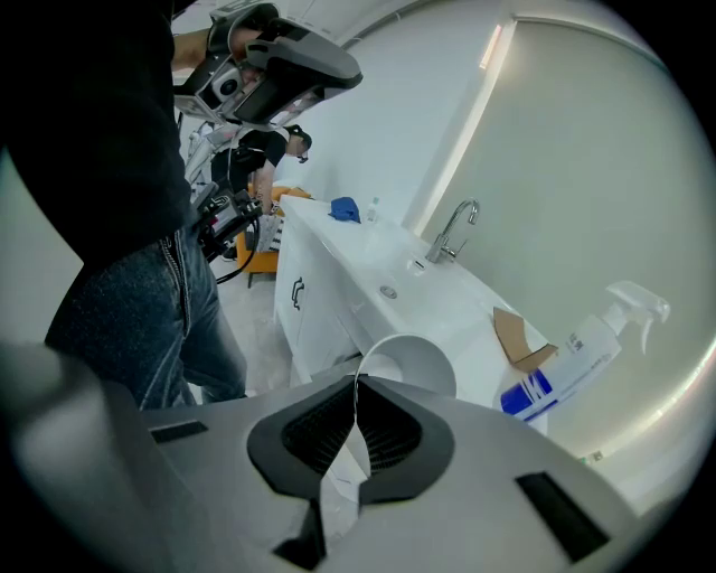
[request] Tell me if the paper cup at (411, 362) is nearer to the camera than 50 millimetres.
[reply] No
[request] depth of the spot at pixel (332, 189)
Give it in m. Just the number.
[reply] 1.255
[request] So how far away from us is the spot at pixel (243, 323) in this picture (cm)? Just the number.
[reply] 95.8
